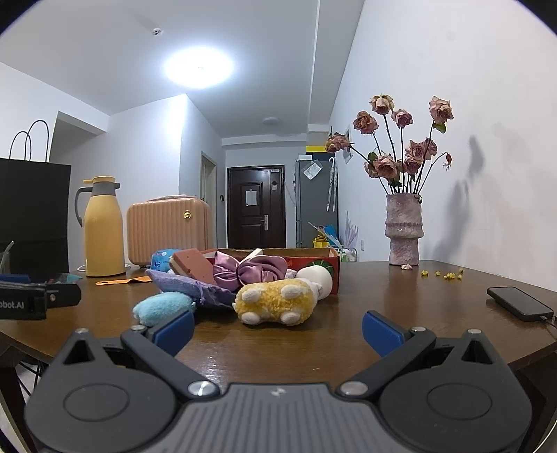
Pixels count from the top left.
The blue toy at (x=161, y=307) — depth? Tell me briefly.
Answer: Looks like 30.4 cm.
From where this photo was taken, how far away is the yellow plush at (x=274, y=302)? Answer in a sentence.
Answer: That's 31.7 cm.
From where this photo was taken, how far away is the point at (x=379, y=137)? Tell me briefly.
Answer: Close to 152.9 cm.
